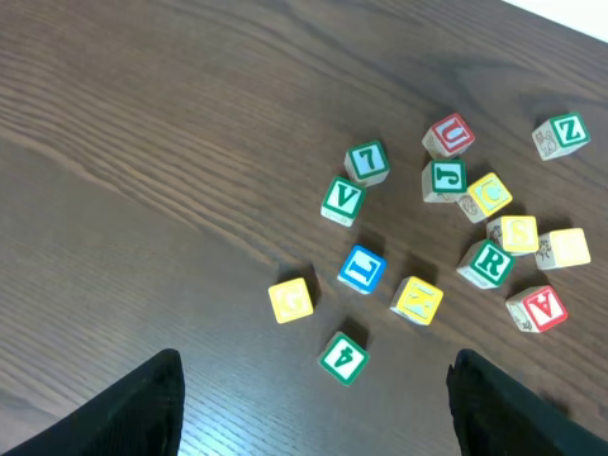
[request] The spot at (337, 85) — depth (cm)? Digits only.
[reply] 40.2
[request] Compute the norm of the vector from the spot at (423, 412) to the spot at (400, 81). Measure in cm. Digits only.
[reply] 30.5
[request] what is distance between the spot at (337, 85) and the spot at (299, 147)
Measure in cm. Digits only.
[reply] 7.5
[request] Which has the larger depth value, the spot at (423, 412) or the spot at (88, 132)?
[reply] spot at (88, 132)
